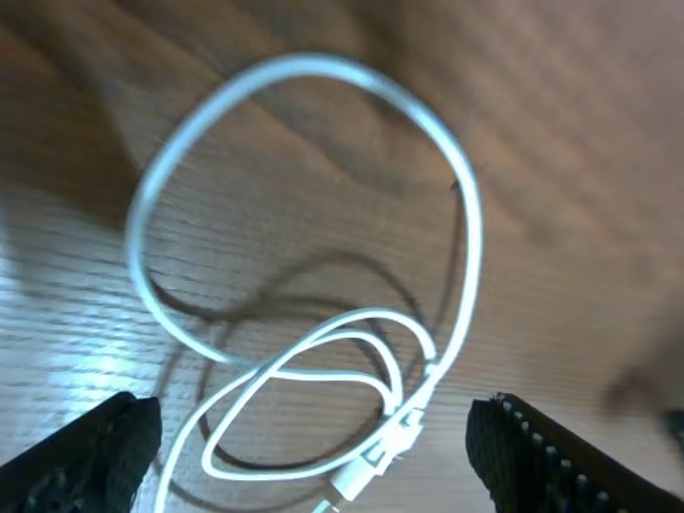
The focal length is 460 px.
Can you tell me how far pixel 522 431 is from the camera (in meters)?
0.083

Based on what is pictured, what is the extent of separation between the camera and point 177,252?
0.122m

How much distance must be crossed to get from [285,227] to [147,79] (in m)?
0.053

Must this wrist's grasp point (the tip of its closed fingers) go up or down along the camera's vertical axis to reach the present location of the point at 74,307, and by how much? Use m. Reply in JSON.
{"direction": "up", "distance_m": 0.021}

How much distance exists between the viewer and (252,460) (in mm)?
170

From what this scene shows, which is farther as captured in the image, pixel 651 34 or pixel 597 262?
pixel 597 262

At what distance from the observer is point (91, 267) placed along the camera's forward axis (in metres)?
0.113

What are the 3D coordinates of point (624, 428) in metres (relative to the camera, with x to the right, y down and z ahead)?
(0.188, 0.114, 0.316)

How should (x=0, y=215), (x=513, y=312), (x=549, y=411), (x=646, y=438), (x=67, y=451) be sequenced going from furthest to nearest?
1. (x=646, y=438)
2. (x=549, y=411)
3. (x=513, y=312)
4. (x=0, y=215)
5. (x=67, y=451)

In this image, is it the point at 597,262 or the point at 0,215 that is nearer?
the point at 0,215

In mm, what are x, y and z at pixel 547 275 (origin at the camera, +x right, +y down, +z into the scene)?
(88, 8, 202)

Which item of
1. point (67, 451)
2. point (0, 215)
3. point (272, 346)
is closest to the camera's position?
point (67, 451)

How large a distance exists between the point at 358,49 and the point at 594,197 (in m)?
0.126

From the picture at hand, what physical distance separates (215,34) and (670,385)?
1.164ft

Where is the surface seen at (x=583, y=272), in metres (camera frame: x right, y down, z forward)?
(0.108, 0.007, 0.214)

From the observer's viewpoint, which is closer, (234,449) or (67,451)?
(67,451)

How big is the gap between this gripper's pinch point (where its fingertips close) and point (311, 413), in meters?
0.082

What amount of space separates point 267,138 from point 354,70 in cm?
2.9

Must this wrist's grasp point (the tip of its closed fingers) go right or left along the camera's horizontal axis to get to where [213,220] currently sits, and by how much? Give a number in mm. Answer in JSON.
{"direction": "left", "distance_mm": 29}

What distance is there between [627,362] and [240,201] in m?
0.255

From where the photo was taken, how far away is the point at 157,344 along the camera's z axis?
5.16 inches

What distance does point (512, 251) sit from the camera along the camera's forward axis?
185 mm

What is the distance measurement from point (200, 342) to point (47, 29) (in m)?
0.082

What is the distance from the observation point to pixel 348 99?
12.6 cm

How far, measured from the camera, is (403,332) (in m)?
0.176

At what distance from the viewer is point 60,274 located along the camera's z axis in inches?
4.35

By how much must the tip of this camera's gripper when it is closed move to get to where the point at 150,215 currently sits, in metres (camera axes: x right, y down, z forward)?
(-0.042, -0.044, 0.020)
